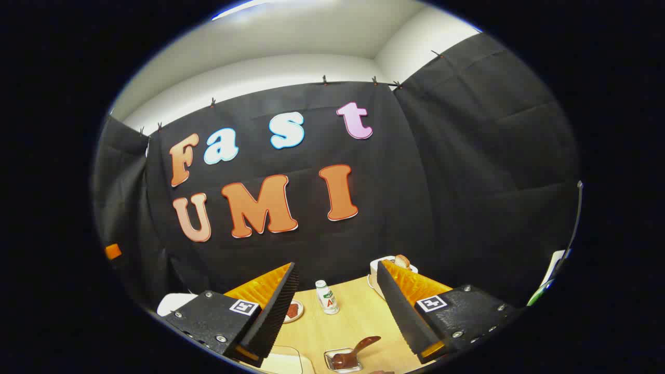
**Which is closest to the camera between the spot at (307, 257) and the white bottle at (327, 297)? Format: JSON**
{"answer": "white bottle at (327, 297)"}

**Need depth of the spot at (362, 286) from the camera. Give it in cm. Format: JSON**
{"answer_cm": 63.1}

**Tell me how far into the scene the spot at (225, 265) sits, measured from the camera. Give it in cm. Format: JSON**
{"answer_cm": 71.7}

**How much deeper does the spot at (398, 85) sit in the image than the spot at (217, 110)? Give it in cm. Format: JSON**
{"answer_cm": 17.0}

